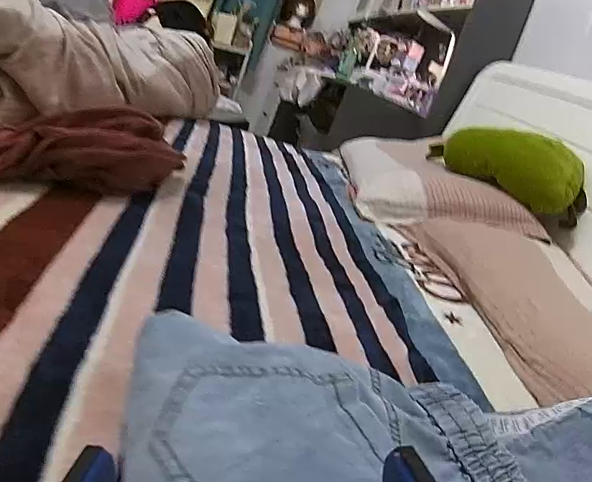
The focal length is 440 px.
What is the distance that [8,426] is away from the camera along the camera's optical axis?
0.190 m

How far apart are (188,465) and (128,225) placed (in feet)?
1.250

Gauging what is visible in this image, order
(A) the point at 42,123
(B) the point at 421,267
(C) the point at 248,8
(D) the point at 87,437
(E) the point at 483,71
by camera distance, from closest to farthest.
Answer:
(D) the point at 87,437
(A) the point at 42,123
(B) the point at 421,267
(E) the point at 483,71
(C) the point at 248,8

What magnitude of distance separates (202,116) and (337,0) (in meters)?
2.154

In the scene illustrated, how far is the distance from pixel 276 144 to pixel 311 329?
1.019 meters

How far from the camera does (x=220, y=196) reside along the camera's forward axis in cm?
72.1

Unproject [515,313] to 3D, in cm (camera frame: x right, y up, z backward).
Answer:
(33.5, -9.3, -60.5)

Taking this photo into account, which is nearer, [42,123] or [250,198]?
[42,123]

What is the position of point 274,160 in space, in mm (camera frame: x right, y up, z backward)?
(-52, 212, -1142)

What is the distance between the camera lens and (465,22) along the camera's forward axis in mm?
1528

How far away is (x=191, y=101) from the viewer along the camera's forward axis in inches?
45.51

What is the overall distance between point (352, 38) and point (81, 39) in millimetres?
2251

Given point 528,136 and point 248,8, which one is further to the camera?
point 248,8

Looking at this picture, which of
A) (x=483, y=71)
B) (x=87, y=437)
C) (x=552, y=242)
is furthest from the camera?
(x=483, y=71)

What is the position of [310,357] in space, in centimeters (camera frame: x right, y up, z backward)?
(1.0, -7.3, -27.2)

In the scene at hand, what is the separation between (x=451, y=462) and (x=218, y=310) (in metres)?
0.242

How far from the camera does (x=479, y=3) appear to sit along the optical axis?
1461 mm

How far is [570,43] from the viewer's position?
1.265 metres

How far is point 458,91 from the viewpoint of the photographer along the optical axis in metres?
1.601

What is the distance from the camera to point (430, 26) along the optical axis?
198.9 cm

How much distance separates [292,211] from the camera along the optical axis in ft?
2.551

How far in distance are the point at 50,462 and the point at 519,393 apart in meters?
0.516

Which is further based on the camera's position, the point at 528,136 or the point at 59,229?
the point at 528,136
